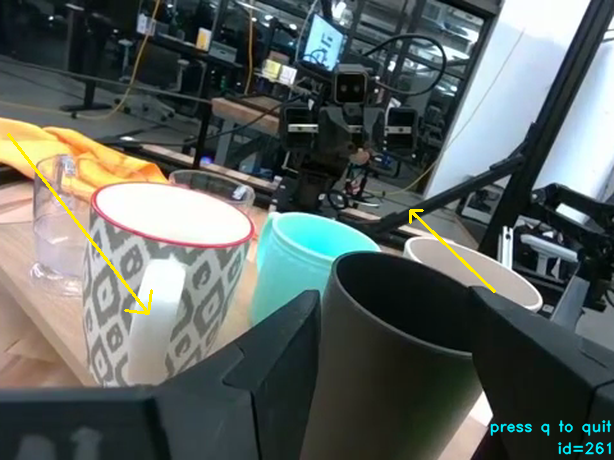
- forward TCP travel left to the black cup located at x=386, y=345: 2.1 cm
